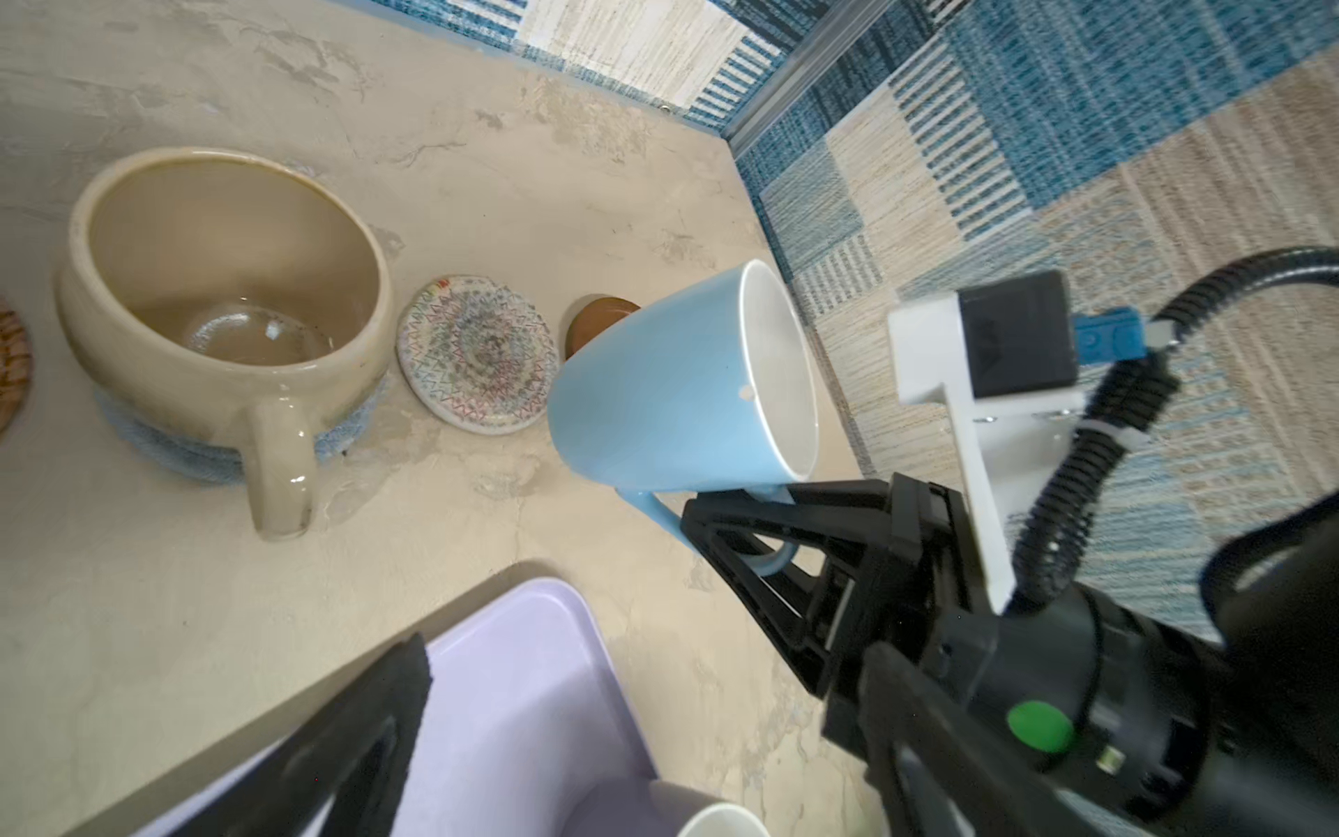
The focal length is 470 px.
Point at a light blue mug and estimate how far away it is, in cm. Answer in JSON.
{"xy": [667, 391], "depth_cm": 16.8}
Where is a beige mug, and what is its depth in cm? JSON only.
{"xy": [225, 290], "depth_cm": 21.5}
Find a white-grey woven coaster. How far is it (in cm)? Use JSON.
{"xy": [475, 354], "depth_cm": 30.4}
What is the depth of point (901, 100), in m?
0.545
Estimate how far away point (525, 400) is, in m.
0.315
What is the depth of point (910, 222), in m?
0.556
